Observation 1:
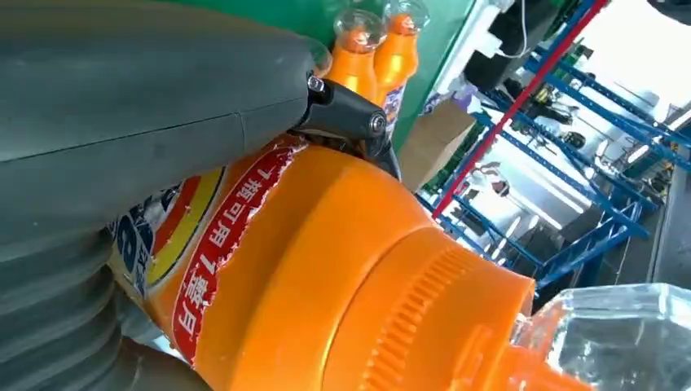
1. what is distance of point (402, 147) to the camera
about 104.0 centimeters
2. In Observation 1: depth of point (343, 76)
about 45.2 centimeters
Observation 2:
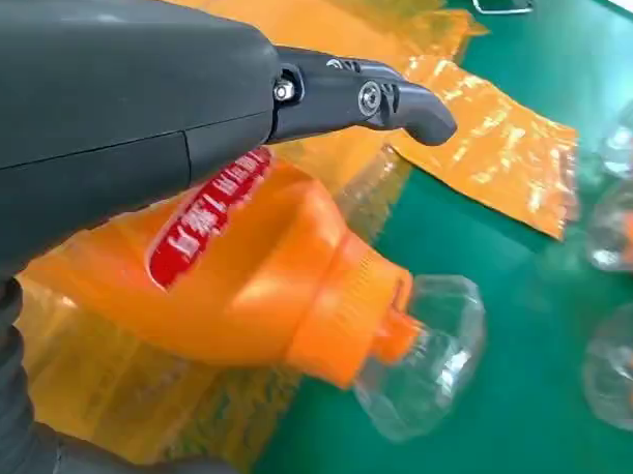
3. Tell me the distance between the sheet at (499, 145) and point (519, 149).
about 1.2 centimeters
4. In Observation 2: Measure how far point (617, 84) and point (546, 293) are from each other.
about 21.3 centimeters
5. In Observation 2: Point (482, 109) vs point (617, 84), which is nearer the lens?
point (482, 109)
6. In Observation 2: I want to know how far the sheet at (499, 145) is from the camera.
about 26.1 centimeters
